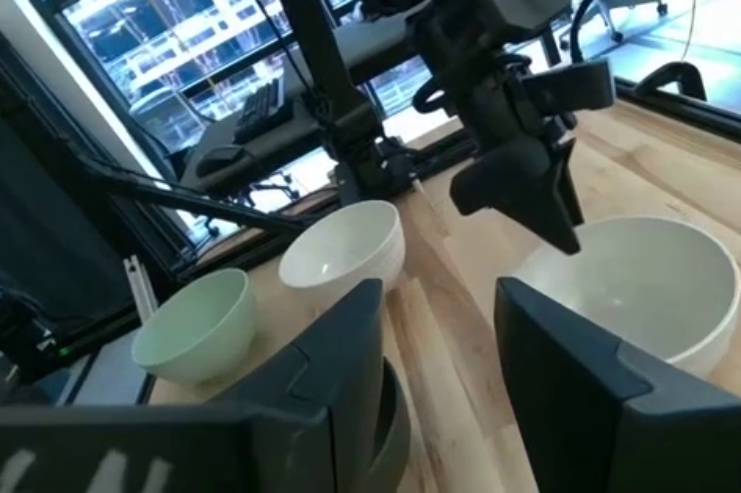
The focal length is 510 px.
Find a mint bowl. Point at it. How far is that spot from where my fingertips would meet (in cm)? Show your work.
Where the fingertips would meet: pixel (444, 300), depth: about 10.9 cm
Mint bowl: pixel (195, 318), depth: about 63.6 cm
Forward = object depth - fingertip depth = 63.6 - 10.9 = 52.7 cm
Right of the fingertips: about -26.2 cm
Down from the fingertips: about 11.2 cm
Distance = sqrt(forward^2 + right^2 + down^2) = sqrt(52.7^2 + (-26.2)^2 + 11.2^2) = 59.9 cm
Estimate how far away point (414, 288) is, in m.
0.568
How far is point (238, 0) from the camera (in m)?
3.535
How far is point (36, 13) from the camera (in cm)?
325.7
